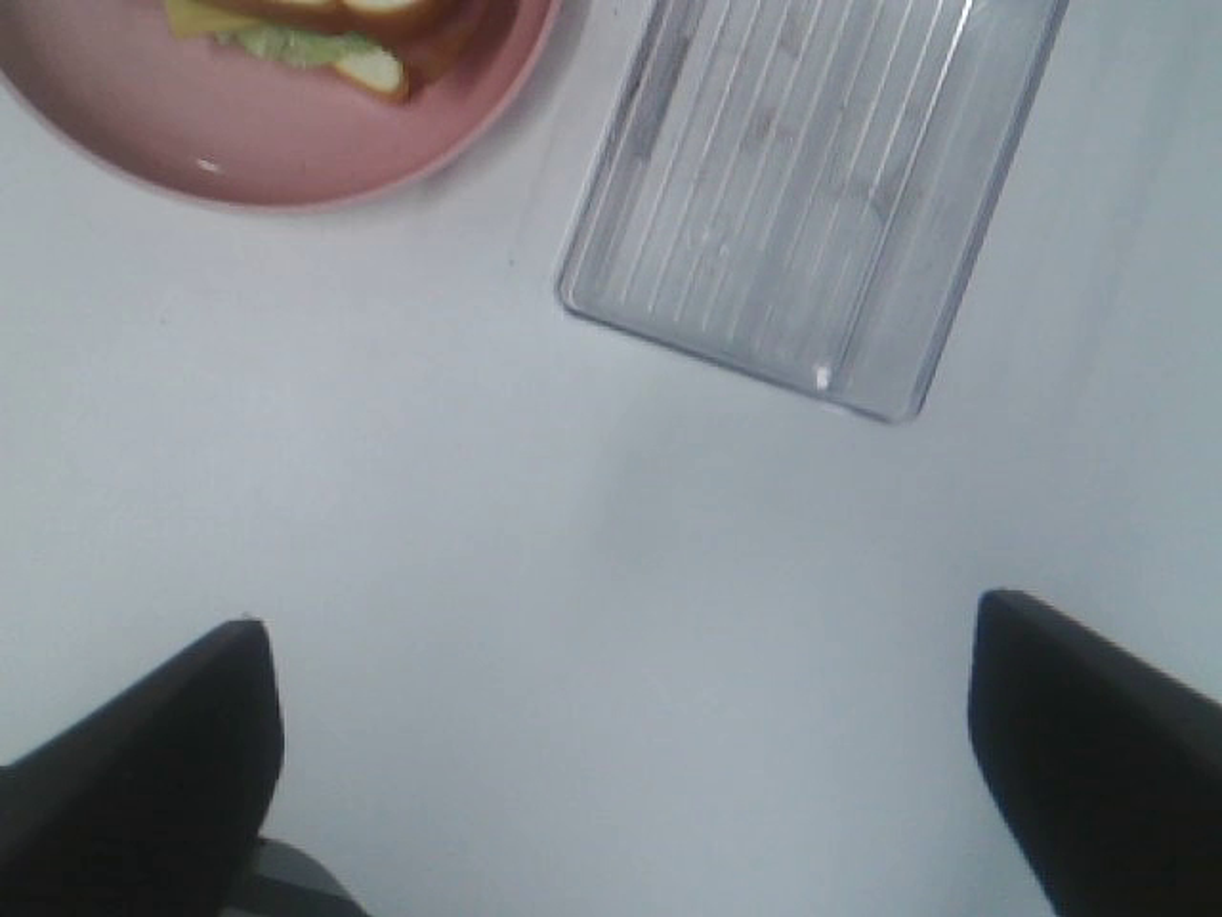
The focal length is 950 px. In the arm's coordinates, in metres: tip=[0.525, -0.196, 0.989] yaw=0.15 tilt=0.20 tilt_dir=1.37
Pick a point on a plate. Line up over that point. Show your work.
Plate: pixel (201, 119)
Going straight down, the gripper lands at: (550, 393)
Offset right in the image ≈ -0.124 m
Offset up in the image ≈ 0.098 m
Image right, in the arm's axes = (cos(yaw), sin(yaw)) = (cos(0.15), sin(0.15)) = (0.989, 0.149)
Image up, in the arm's axes = (-sin(yaw), cos(yaw)) = (-0.149, 0.989)
Move = offset right × image right + offset up × image up = -0.124 × (0.989, 0.149) + 0.098 × (-0.149, 0.989) = (-0.137, 0.078) m
Goal = tip + move = (0.525, -0.196) + (-0.137, 0.078) = (0.388, -0.118) m
Length of the move = √((-0.137)² + 0.078²) = 0.158 m
Lined up before the move (within 0.02 m)? 0.158 ≥ 0.02, so no
